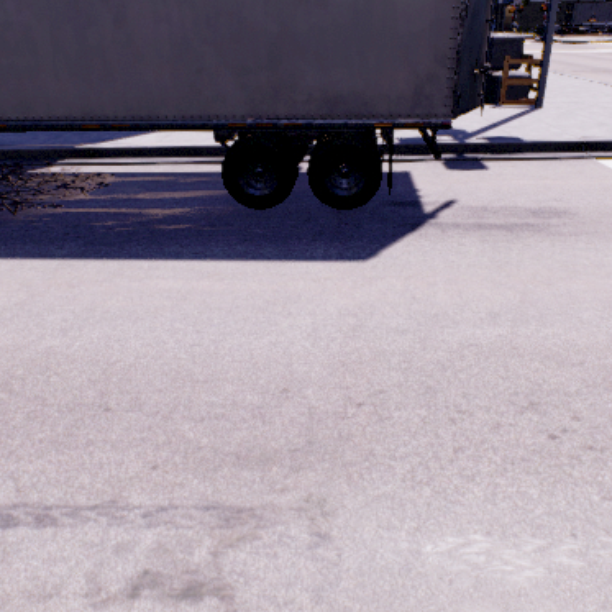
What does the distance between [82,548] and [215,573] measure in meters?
0.75

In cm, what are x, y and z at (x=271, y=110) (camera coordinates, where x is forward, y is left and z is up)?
(703, 47, 271)

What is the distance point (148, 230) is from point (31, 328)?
2.52m

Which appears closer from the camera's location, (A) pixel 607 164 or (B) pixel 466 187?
(B) pixel 466 187

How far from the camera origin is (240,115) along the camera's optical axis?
7.09 m

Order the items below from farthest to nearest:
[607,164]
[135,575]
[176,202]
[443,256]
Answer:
[607,164]
[176,202]
[443,256]
[135,575]

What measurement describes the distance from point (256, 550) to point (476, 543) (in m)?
1.16

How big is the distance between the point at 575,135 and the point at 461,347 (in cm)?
853

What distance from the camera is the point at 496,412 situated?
3745mm

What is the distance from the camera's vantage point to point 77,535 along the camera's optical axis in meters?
3.02

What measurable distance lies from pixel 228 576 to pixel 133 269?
400cm

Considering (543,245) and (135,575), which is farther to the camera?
(543,245)

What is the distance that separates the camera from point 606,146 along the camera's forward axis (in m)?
10.1

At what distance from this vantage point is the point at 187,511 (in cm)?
313

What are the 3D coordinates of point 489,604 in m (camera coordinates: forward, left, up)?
(2.60, -0.87, -1.39)

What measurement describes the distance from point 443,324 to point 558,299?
1292 millimetres

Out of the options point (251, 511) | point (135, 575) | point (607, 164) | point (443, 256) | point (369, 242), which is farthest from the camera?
point (607, 164)

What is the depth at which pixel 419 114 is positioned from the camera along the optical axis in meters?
6.88

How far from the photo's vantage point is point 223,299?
5.32 metres

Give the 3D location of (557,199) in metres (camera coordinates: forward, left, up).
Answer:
(7.81, -3.84, 1.65)

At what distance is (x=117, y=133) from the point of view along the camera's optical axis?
11966mm

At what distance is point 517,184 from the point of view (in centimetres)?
853

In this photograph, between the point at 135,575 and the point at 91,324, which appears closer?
the point at 135,575
